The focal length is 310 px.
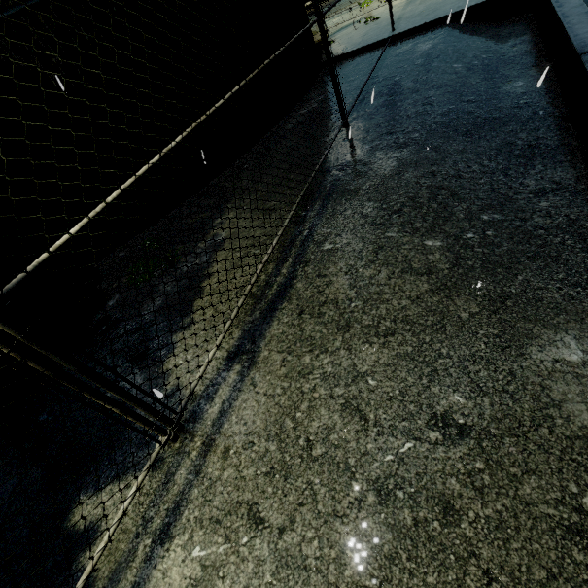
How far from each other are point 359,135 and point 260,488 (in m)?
4.75

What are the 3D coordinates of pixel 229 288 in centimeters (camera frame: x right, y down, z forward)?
(-70, -7, 337)

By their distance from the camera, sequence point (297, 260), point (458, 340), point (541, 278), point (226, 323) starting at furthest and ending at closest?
point (297, 260) > point (226, 323) > point (541, 278) > point (458, 340)

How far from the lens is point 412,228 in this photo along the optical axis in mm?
2988

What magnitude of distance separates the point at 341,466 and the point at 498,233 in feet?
7.86

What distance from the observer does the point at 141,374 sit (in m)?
2.97

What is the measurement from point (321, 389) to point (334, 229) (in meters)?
1.82

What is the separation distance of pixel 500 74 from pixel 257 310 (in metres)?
5.67

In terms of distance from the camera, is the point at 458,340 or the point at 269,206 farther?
the point at 269,206

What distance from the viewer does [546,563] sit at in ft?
4.77

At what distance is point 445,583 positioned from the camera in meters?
1.47

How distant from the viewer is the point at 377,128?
4.66m

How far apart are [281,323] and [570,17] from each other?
6.04 metres

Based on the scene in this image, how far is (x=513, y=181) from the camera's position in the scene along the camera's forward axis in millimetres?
3273

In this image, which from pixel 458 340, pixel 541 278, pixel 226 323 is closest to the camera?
pixel 458 340

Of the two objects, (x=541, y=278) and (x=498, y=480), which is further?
(x=541, y=278)

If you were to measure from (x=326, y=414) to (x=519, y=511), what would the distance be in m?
1.07

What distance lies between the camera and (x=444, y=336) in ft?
7.22

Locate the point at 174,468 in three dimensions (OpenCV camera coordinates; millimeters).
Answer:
(-841, 1227, 2203)

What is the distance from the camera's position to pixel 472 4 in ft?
22.1

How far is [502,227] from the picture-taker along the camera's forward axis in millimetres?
2847

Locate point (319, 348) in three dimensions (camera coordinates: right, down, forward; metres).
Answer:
(0.20, 0.42, 2.43)

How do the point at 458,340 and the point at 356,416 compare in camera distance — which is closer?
the point at 356,416
